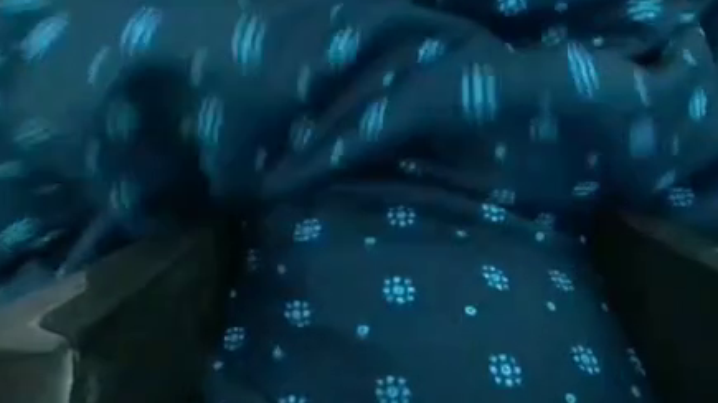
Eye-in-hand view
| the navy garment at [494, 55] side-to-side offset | right by 0.011 meters |
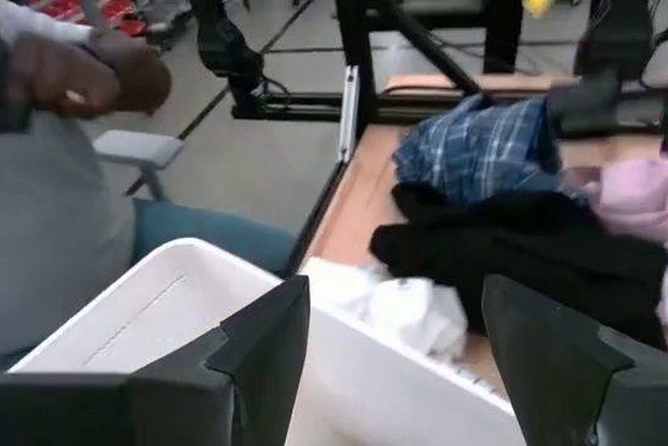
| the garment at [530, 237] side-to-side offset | right by 0.157 meters |
